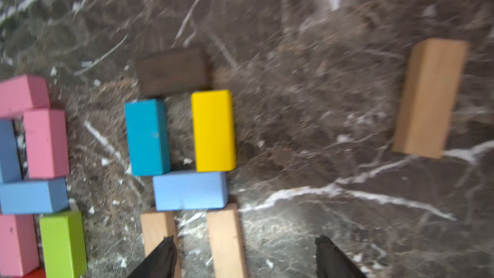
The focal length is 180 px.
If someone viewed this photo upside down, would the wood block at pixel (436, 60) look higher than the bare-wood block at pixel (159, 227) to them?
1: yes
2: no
2
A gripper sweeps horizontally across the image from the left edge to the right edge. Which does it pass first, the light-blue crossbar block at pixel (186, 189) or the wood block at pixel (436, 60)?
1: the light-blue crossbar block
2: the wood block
1
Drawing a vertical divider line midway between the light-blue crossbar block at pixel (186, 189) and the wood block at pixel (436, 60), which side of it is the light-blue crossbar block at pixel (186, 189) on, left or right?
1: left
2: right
1
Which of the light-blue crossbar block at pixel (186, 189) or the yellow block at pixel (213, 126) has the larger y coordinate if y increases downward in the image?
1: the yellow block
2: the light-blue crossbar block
2
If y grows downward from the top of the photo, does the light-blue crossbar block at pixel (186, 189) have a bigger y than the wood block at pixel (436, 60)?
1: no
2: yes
2
